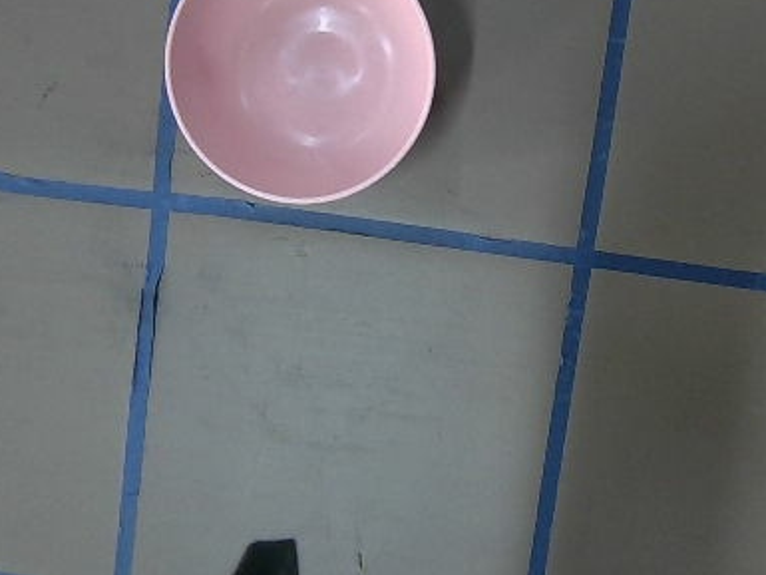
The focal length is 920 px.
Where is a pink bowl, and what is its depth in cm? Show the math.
Pixel: (299, 54)
Edges: (166, 65), (434, 65)
Span in pixels = 434 - 166 = 268 px
Real span ~ 13.5 cm
Distance from the camera = focal length * real span / span in pixels = 920 * 13.5 / 268 = 46.3 cm
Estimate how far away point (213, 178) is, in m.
0.518
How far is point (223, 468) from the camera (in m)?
0.536
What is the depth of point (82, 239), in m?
0.524
